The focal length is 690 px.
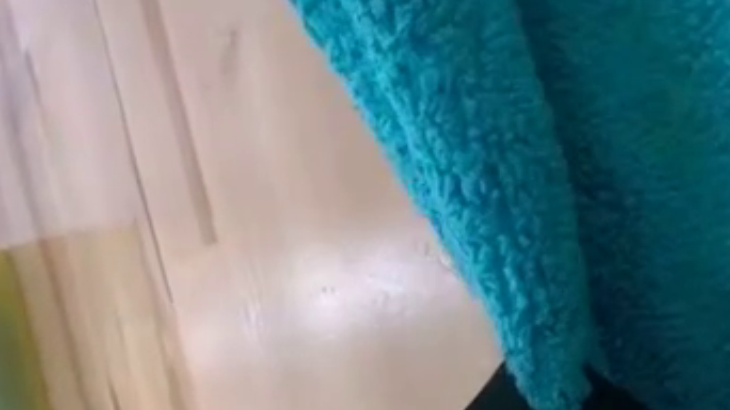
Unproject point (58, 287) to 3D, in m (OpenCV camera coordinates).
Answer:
(-0.134, 0.037, 0.331)

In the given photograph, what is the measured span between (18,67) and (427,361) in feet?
0.817

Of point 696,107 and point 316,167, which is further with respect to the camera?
point 316,167

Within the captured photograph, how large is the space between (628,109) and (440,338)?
0.208 feet

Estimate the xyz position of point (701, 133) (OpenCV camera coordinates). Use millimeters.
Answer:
(45, -10, 87)

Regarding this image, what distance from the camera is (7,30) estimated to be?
0.318m

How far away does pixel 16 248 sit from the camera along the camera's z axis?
371 mm

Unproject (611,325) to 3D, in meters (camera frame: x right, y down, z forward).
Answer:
(0.036, 0.018, 0.096)

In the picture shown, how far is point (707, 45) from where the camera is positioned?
86 millimetres

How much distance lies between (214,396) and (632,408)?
0.170 m

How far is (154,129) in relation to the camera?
226 millimetres

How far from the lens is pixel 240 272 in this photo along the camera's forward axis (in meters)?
0.198

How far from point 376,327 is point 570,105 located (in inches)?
2.91

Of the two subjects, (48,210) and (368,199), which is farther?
(48,210)

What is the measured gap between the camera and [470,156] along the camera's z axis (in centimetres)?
9.3

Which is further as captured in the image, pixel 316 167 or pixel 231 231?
pixel 231 231

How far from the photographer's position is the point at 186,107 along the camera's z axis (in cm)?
20.7

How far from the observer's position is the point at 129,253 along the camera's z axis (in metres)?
0.259

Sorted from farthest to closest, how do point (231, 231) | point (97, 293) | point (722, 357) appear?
point (97, 293), point (231, 231), point (722, 357)

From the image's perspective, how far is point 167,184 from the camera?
0.739 feet

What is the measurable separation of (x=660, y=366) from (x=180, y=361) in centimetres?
18.3

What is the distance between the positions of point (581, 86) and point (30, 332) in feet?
1.164

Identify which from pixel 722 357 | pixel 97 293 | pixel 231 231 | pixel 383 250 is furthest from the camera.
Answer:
pixel 97 293
